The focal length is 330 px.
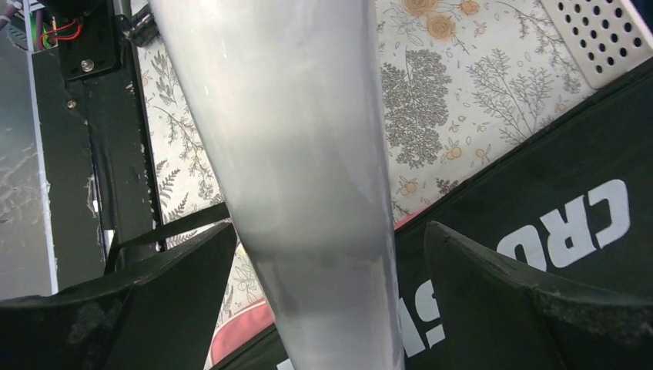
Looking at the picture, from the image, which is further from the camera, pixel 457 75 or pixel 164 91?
pixel 164 91

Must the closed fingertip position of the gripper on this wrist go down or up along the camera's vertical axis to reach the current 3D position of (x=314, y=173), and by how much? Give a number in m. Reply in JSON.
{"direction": "up", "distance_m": 0.023}

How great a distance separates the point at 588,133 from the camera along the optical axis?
272 millimetres

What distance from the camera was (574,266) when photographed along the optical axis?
293 mm

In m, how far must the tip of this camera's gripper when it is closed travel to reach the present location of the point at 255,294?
0.23

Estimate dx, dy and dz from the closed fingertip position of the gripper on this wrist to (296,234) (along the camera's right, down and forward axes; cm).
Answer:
(-1.0, -0.3, -3.8)

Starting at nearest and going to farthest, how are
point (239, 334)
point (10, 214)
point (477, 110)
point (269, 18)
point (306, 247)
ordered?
point (269, 18)
point (306, 247)
point (239, 334)
point (477, 110)
point (10, 214)

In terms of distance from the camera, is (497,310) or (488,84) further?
(488,84)

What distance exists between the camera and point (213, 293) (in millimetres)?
124

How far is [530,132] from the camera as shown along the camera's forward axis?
0.34m

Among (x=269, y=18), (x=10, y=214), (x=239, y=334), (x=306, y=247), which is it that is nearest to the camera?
(x=269, y=18)

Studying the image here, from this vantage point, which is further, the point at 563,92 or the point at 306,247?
the point at 563,92

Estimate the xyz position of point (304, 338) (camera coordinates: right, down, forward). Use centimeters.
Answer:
(-1.1, 6.4, 14.3)

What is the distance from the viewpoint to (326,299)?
0.13m

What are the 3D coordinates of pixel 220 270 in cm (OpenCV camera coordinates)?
(-4.3, 3.2, 13.1)

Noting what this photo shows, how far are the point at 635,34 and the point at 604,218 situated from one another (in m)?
0.15

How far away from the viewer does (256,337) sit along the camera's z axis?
30.3 centimetres

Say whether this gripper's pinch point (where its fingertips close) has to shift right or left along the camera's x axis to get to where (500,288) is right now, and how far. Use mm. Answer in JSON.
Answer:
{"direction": "right", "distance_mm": 43}

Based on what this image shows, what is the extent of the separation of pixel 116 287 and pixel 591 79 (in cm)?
42.5

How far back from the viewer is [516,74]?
34.9cm

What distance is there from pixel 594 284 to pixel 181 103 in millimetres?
453

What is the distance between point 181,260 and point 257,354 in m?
0.24

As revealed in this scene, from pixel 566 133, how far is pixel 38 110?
0.56 metres

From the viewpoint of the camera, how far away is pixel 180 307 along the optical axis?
3.84 inches

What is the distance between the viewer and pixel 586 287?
8.0cm

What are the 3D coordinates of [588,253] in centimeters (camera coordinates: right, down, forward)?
(23.0, 5.7, 29.3)

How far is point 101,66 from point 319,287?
41.4 cm
